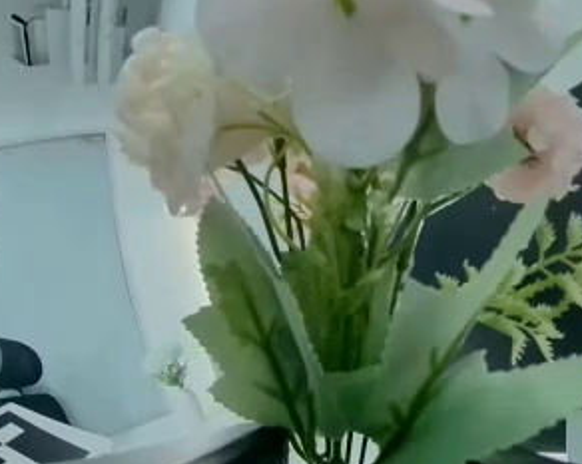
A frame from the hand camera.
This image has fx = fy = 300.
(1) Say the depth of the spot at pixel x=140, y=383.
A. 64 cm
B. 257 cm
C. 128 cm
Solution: C.
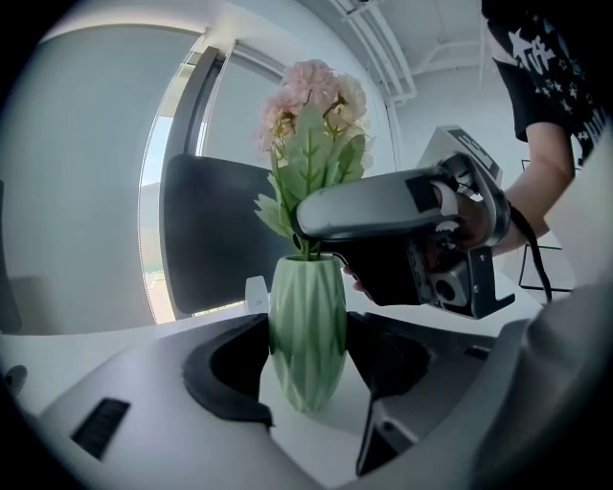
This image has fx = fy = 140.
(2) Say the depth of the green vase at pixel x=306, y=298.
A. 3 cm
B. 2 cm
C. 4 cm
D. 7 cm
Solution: D.
